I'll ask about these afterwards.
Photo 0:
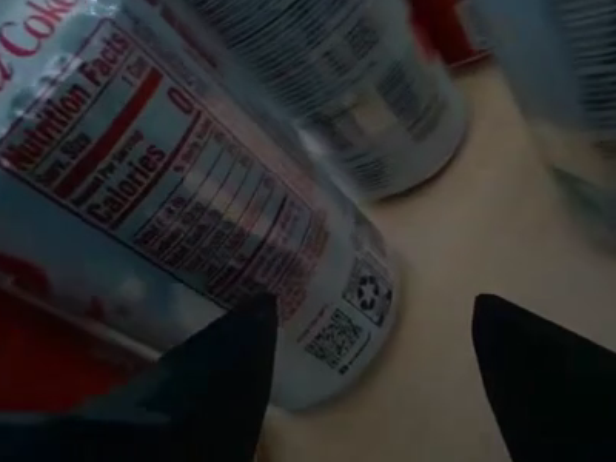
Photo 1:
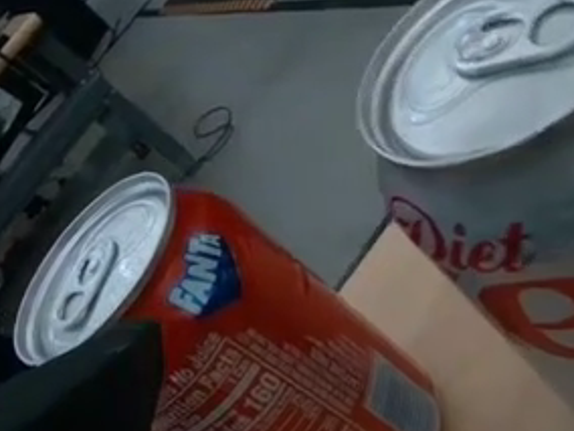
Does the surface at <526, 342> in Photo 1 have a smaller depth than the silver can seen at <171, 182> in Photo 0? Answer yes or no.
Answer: No
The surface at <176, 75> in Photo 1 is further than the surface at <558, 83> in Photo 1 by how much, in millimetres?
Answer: ~3136 millimeters
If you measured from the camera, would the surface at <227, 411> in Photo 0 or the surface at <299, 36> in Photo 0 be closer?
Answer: The surface at <227, 411> in Photo 0
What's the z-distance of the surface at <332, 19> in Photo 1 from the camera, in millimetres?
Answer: ~2499 millimeters
